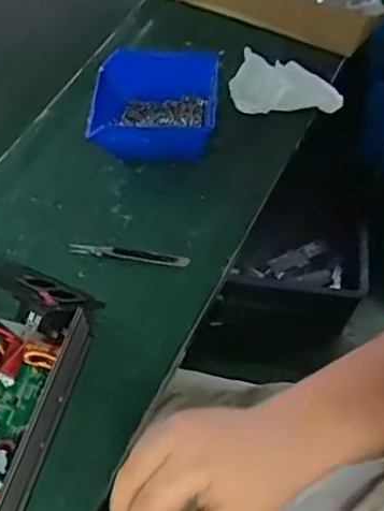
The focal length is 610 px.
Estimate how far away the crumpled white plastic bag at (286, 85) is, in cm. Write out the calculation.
Edges: (233, 76), (339, 108)
Physical size ~ 13.0 cm
Size in pixels = sqrt((339 - 233)**2 + (108 - 76)**2) = 111 px
Depth = focal length * physical size / size in pixels = 610 * 13.0 / 111 = 71.4 cm
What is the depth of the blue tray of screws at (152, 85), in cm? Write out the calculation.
Edges: (90, 104), (217, 104)
Physical size ~ 13.7 cm
Size in pixels = 217 - 90 = 127 px
Depth = focal length * physical size / size in pixels = 610 * 13.7 / 127 = 65.8 cm
